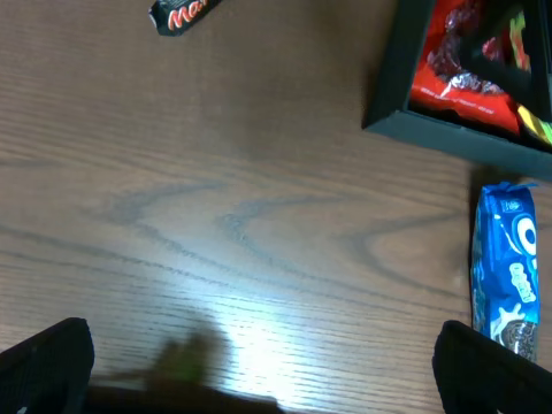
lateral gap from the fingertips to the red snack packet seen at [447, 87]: right 144 mm
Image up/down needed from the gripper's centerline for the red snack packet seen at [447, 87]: up
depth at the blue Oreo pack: 297 mm
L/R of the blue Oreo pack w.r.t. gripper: right
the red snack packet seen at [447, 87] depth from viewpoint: 284 mm
